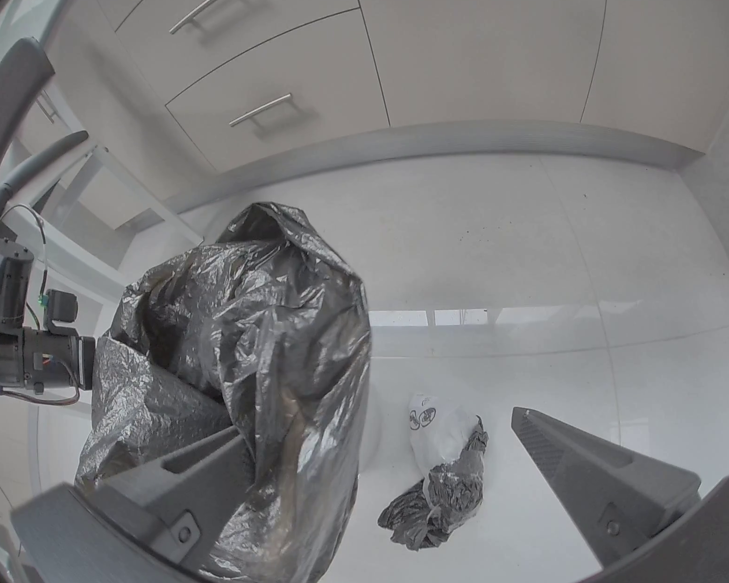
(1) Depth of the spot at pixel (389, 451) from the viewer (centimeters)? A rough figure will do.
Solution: 28 cm
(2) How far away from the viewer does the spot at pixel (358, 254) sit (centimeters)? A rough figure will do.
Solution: 43 cm
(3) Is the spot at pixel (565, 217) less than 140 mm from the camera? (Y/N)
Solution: N
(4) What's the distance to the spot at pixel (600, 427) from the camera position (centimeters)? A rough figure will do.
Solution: 20 cm
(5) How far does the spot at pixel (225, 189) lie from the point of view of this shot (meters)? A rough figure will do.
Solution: 0.68 m
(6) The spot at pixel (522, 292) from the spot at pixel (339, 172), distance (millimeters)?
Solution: 495 mm
